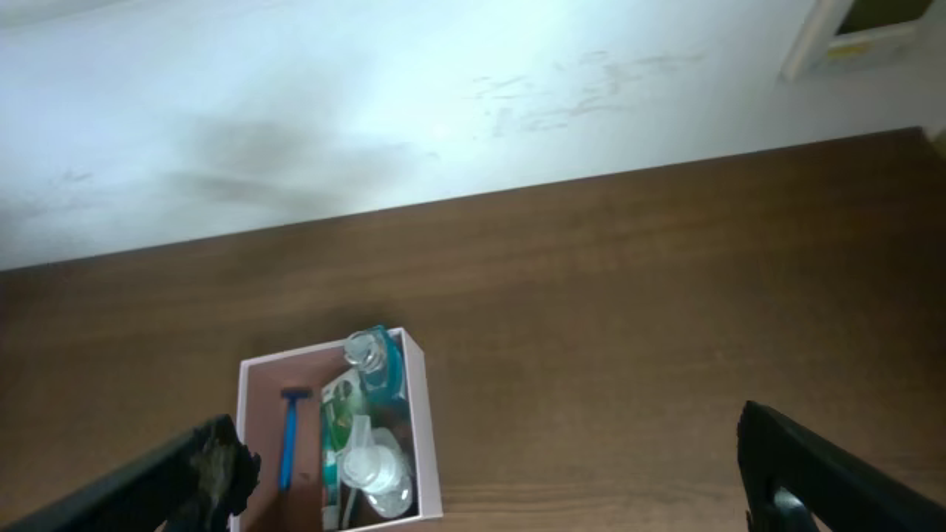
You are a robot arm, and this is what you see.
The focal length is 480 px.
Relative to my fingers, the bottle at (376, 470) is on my left.
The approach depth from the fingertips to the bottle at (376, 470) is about 22 centimetres.
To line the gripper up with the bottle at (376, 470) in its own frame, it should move 8 centimetres left and 25 centimetres down.
